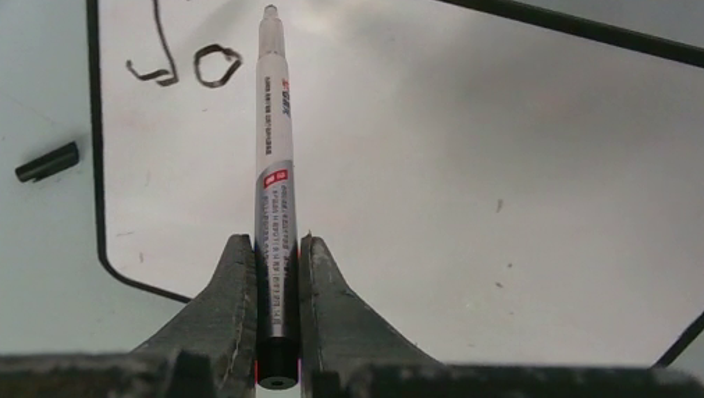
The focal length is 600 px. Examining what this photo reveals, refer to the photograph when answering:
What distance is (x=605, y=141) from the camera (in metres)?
0.244

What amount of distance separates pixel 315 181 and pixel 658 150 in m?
0.139

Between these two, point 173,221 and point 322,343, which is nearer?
point 322,343

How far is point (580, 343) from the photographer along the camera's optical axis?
0.310 meters

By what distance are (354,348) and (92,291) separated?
324mm

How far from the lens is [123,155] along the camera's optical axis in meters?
0.285

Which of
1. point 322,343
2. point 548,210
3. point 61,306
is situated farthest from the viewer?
point 61,306

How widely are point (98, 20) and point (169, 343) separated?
0.681ft

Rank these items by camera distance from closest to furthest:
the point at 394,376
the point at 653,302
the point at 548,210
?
1. the point at 394,376
2. the point at 548,210
3. the point at 653,302

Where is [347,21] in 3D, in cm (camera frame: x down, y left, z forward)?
(-6.8, 0.3, 22.8)

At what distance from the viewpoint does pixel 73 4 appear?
0.397m

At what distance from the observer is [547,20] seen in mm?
220

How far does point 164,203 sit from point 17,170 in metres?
0.136

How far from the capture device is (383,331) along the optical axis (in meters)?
0.088

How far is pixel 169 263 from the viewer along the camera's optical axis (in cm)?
32.8

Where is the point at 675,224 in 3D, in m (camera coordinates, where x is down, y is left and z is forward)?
(0.010, -0.132, 0.263)

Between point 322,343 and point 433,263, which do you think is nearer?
point 322,343

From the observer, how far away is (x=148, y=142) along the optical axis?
27.8cm

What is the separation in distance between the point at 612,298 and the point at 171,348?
25.9 cm

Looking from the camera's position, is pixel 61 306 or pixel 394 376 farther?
pixel 61 306

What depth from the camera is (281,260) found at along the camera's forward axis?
12.1 centimetres

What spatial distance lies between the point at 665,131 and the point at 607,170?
0.025 metres

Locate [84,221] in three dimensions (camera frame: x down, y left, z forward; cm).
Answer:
(1.5, 17.2, 36.7)
